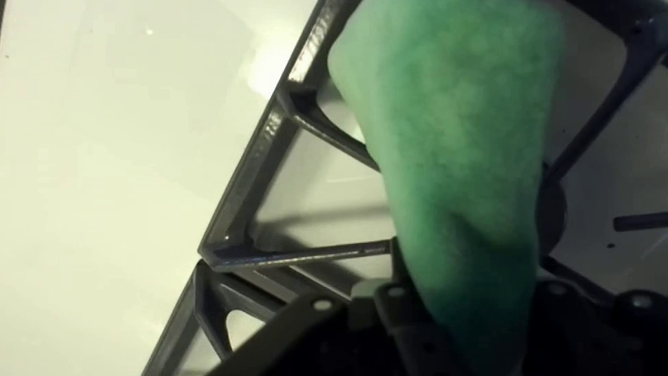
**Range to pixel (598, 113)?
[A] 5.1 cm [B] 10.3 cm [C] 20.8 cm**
[C]

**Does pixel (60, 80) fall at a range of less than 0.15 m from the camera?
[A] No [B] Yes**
[A]

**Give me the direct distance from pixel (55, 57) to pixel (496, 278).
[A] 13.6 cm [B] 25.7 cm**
[B]

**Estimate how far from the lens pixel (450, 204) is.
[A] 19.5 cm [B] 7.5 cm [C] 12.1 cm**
[C]

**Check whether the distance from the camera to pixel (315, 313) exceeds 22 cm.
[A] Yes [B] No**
[B]

